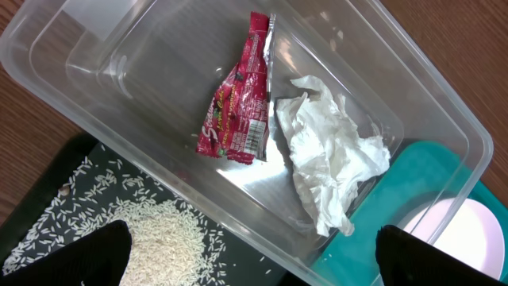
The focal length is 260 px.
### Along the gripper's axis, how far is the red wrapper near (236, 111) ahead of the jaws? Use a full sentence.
The gripper's remaining advance to be level with the red wrapper near (236, 111) is 16.6 centimeters.

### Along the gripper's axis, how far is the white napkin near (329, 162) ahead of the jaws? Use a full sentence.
The gripper's remaining advance to be level with the white napkin near (329, 162) is 15.4 centimeters.

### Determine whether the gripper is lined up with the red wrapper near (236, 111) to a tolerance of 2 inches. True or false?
true

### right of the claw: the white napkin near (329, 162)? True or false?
true

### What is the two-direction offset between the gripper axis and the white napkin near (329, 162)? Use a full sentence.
In the gripper's own frame, pointing the fingers straight at the white napkin near (329, 162) calls for a shift of 7.4 centimeters right and 5.8 centimeters down.

